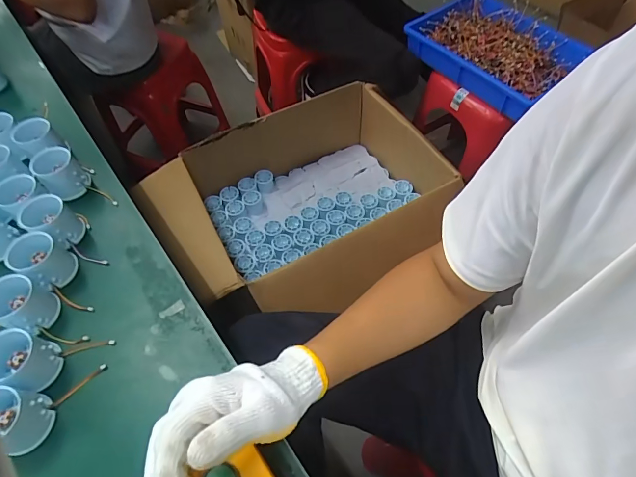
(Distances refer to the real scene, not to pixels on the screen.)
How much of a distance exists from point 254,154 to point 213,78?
4.305ft

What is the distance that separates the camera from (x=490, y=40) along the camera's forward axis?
1079 mm

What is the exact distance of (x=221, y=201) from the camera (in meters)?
1.158

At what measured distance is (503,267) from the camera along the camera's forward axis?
0.361 metres

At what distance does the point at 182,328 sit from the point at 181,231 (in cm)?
48.1

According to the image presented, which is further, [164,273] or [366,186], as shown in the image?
[366,186]

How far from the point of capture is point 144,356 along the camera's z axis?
0.415 meters

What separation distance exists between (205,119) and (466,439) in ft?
5.738

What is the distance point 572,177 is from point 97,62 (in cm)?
119.4

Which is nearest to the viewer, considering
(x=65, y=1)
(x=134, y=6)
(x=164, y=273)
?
(x=164, y=273)

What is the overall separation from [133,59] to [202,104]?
639 millimetres

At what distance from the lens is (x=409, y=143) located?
105.1cm

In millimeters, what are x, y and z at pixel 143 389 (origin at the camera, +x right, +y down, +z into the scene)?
(-180, 156, 398)

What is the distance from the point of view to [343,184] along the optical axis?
1248 millimetres

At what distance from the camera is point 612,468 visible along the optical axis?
1.018 feet

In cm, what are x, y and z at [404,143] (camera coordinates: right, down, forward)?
(24.4, -26.8, 108.5)

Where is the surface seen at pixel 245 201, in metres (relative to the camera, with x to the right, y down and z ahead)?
(-0.220, -0.112, 1.162)

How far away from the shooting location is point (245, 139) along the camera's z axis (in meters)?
1.088

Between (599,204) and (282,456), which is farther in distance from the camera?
(282,456)

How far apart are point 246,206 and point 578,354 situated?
965 millimetres

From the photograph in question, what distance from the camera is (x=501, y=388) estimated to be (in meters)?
0.429

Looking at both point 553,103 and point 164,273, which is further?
point 164,273

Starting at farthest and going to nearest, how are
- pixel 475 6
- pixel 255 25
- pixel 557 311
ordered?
pixel 255 25 → pixel 475 6 → pixel 557 311
